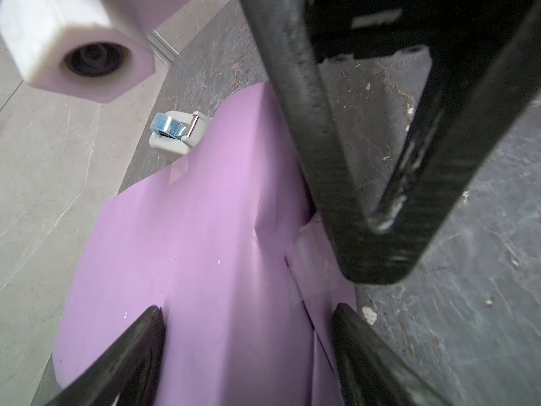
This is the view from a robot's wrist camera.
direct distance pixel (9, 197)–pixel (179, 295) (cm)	51
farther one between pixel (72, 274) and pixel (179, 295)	pixel (72, 274)
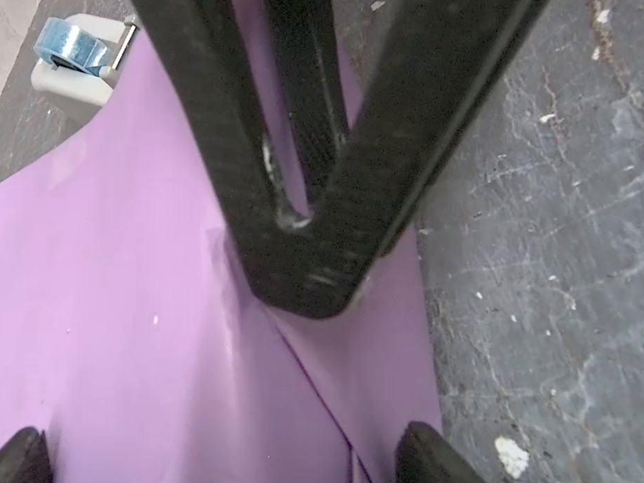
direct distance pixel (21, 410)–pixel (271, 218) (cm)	8
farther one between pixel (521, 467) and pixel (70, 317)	pixel (521, 467)
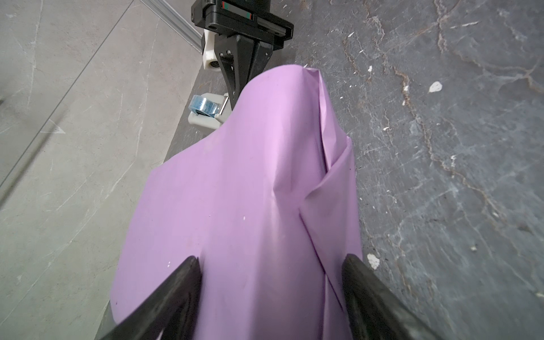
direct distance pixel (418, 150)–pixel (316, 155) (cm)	8
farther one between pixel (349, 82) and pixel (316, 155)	pixel (349, 82)
